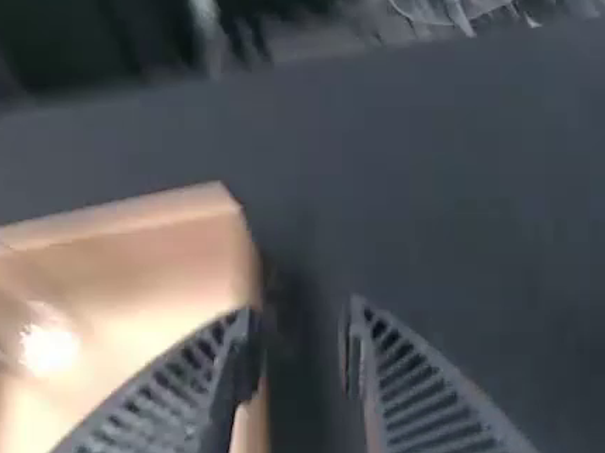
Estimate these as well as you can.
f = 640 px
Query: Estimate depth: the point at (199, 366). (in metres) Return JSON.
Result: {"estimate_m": 0.112}
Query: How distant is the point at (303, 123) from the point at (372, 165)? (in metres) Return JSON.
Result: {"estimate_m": 0.057}
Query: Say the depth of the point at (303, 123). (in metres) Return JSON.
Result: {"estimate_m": 0.391}
